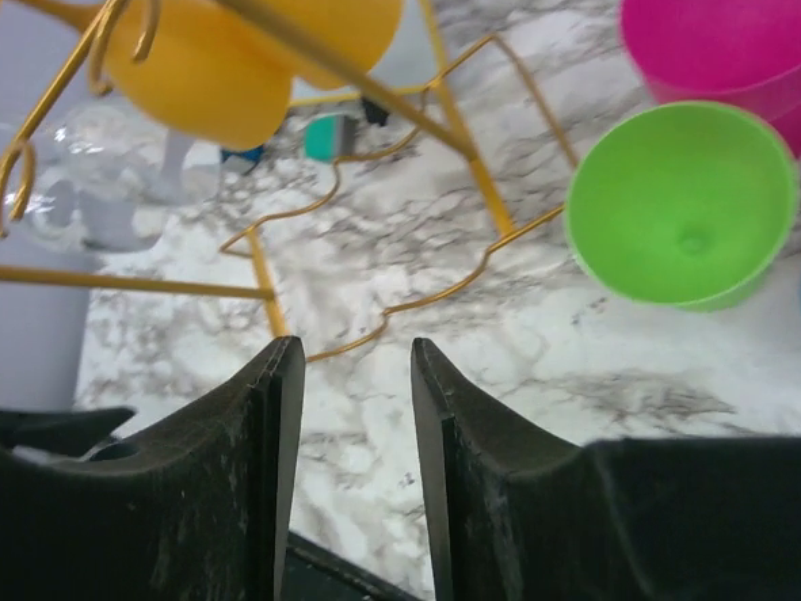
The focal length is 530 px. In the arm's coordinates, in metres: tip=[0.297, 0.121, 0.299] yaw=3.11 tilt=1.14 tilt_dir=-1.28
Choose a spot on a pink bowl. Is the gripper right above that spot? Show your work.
Pink bowl: at (713, 18)
Spot straight below the gripper: (599, 359)
Error right in the picture ≈ 0.095 m
Error up in the picture ≈ 0.168 m
Picture right, in the arm's axes = (cos(yaw), sin(yaw)) = (cos(3.11), sin(3.11)) = (-1.000, 0.032)
Picture up, in the arm's axes = (-sin(yaw), cos(yaw)) = (-0.032, -1.000)
Move = error right * picture right + error up * picture up = 0.095 * (-1.000, 0.032) + 0.168 * (-0.032, -1.000) = (-0.100, -0.165) m
Goal = tip + move = (0.297, 0.121) + (-0.100, -0.165) = (0.197, -0.044) m
Length of the move = sqrt((-0.100)^2 + (-0.165)^2) = 0.193 m
Lined up (within 0.02 m)? 0.193 >= 0.02, so no
